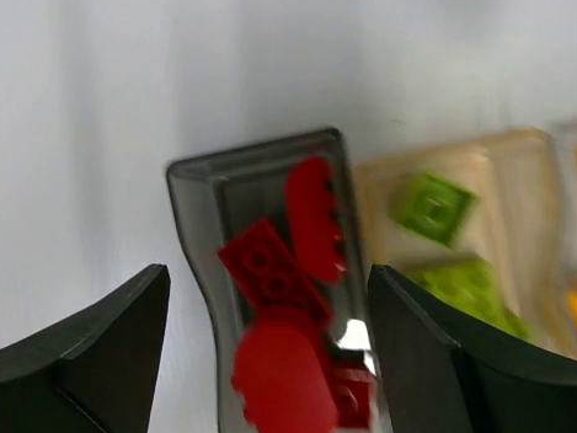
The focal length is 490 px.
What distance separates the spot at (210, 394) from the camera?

approximately 11.1 inches

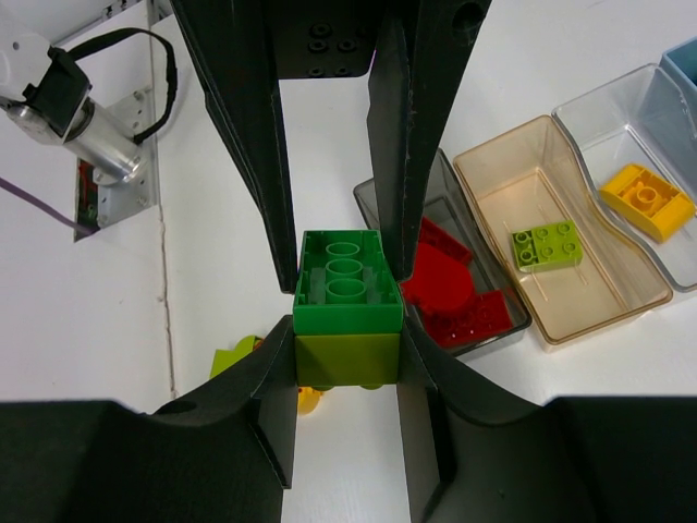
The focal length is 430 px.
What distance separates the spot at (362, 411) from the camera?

approximately 14.1 inches

